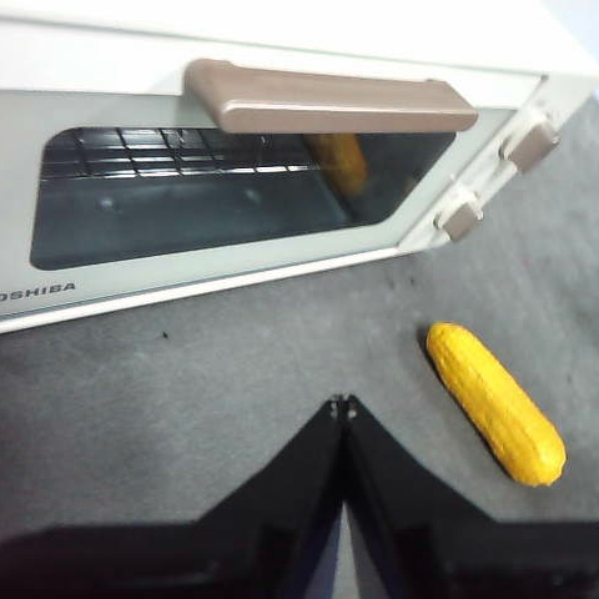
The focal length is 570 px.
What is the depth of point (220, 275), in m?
0.341
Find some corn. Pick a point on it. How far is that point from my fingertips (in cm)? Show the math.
Where the fingertips would meet: at (347, 436), depth ≈ 12.3 cm
Corn: at (494, 402), depth ≈ 40.2 cm
Ahead = object depth − fingertip depth = 40.2 − 12.3 = 27.9 cm
Right of the fingertips ≈ 10.7 cm
Down from the fingertips ≈ 4.3 cm
Total distance = √(ahead² + right² + down²) = √(27.9² + 10.7² + 4.3²) = 30.2 cm
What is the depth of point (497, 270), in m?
0.548
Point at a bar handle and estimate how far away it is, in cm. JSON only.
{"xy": [331, 101], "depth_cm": 21.3}
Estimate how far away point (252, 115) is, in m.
0.195
